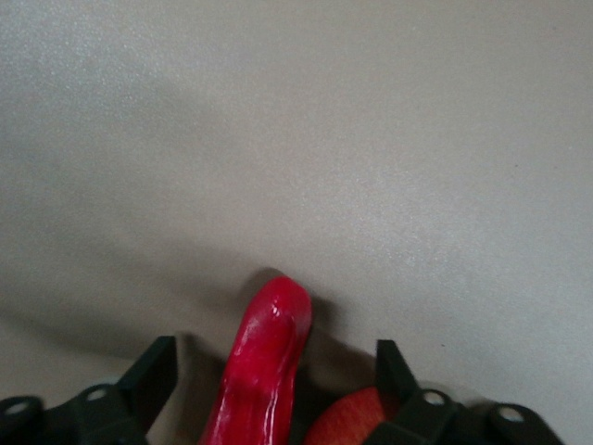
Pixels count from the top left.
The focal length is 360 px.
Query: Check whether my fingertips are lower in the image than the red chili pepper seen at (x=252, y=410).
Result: no
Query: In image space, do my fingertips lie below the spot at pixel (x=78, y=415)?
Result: no
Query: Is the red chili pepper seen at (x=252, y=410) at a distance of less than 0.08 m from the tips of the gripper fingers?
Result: yes
